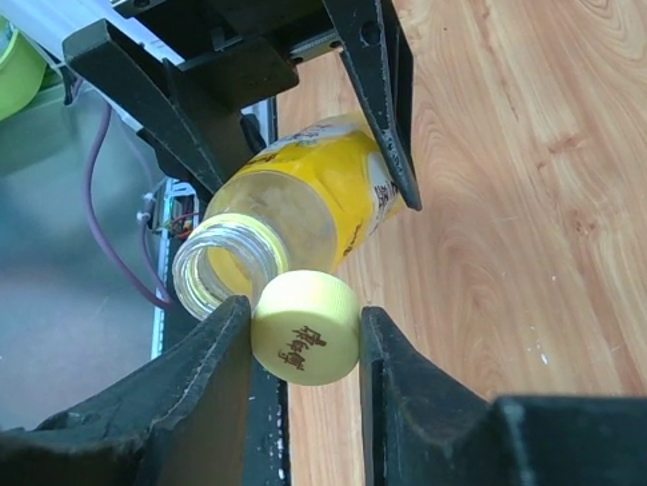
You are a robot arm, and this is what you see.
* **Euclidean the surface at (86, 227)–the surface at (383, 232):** 36.0 cm
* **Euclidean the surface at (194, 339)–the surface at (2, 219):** 72.8 cm
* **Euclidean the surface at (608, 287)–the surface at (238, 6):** 37.2 cm
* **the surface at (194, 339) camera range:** 11.4 cm
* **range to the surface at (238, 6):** 21.5 cm
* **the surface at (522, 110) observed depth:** 56.5 cm
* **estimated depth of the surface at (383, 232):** 54.3 cm
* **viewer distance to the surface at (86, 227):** 67.3 cm
